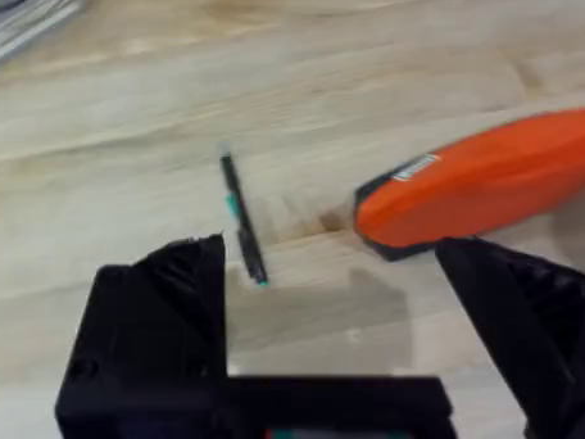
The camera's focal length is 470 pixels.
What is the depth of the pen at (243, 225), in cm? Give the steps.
Physical size: about 13.3 cm
Edges: (223, 154), (261, 286)
Size in the image = sqrt((261 - 223)^2 + (286 - 154)^2) = 137 px
Depth = focal length * physical size / size in the image = 470 * 13.3 / 137 = 45.6 cm
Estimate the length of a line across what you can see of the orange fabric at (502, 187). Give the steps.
Physical size: about 8.0 cm
Edges: (483, 132), (515, 221)
Size in the image = sqrt((515 - 483)^2 + (221 - 132)^2) = 95 px
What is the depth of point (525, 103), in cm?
46.2
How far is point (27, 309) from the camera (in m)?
0.444
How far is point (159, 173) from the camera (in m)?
0.468
